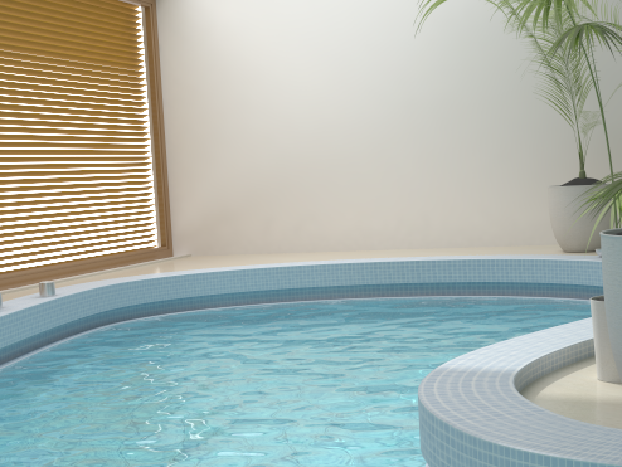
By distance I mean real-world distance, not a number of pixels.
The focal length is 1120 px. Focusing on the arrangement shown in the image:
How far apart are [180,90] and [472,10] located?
11.5ft

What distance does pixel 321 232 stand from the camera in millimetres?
12640

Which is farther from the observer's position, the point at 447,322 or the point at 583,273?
the point at 583,273

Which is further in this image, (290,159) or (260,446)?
(290,159)

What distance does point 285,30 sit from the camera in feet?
41.4

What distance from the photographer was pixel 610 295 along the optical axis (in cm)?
346

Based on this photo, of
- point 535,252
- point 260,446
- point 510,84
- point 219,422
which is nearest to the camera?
point 260,446

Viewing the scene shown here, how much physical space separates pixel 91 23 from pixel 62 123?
137 centimetres

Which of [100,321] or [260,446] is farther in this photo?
[100,321]

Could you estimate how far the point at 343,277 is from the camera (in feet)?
32.8

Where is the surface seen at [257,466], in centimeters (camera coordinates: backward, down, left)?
(-439, 92, 21)

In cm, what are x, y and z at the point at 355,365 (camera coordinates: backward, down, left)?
(-657, 78, -26)

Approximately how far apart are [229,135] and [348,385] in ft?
24.0

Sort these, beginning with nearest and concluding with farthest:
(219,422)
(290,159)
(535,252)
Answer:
1. (219,422)
2. (535,252)
3. (290,159)

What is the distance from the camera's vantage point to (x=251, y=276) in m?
9.95

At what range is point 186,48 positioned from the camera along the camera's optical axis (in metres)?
13.0

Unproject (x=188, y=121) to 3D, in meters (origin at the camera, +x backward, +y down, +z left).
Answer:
(-13.07, -1.29, 1.42)

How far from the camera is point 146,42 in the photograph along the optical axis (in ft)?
43.2

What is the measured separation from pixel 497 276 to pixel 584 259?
87 cm

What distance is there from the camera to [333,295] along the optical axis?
1011 cm

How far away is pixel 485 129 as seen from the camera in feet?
39.3

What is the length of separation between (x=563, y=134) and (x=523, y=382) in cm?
777

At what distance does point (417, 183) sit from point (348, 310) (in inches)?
131
